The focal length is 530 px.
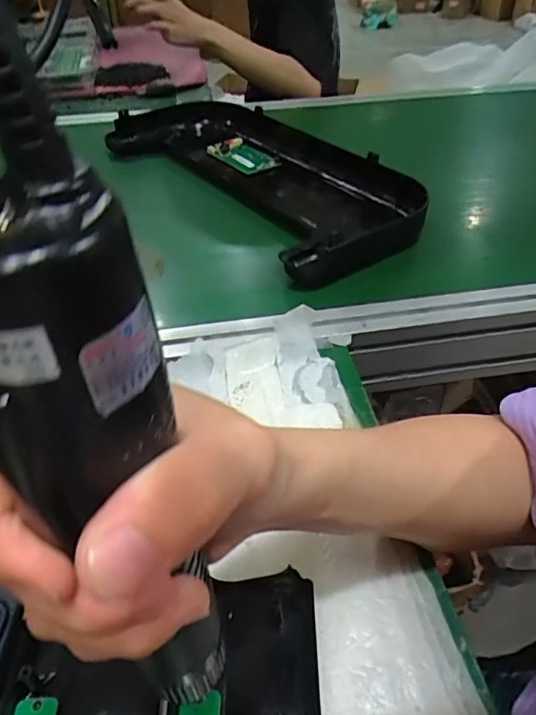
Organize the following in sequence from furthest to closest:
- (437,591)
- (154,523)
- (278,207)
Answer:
(278,207), (437,591), (154,523)

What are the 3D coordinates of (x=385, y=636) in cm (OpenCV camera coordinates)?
(6.1, 14.4, 27.7)

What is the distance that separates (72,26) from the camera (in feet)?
4.764

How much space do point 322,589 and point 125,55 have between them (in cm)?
131.4

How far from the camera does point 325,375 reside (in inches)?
16.88

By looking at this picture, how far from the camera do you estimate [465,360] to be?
1.696ft

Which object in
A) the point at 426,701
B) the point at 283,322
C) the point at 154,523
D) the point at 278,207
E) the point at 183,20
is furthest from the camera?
the point at 183,20

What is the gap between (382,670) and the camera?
26.6 cm

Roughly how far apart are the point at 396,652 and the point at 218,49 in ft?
3.387

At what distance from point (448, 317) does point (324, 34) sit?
1.056m

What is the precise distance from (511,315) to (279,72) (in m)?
0.748

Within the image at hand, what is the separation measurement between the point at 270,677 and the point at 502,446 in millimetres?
171

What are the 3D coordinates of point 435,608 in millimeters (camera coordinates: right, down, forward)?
(92, 138, 293)

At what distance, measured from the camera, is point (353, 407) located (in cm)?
40.4

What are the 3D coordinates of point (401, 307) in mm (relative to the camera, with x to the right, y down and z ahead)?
(123, -46, 494)

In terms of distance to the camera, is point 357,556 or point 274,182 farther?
point 274,182

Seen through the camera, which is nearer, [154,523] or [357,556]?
[154,523]

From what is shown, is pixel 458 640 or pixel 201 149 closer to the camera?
pixel 458 640

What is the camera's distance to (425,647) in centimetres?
27.4

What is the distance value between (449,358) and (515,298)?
0.082 m

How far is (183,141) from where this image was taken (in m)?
0.847

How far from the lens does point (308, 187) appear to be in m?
0.707

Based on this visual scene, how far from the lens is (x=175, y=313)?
2.154 feet
